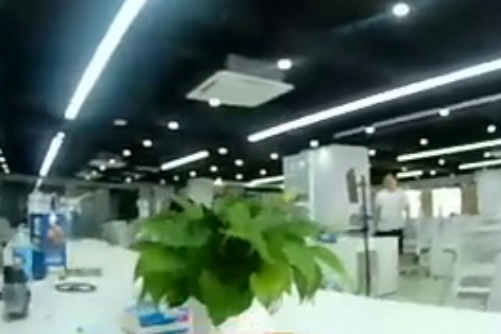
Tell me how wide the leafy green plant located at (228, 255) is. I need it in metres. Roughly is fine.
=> The estimated width of the leafy green plant located at (228, 255) is 0.18 metres.
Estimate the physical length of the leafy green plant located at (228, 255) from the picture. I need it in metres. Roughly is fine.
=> The longest side of the leafy green plant located at (228, 255) is approximately 0.32 metres.
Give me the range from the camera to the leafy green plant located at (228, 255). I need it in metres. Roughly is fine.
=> The leafy green plant located at (228, 255) appears at a camera distance of 0.63 metres.
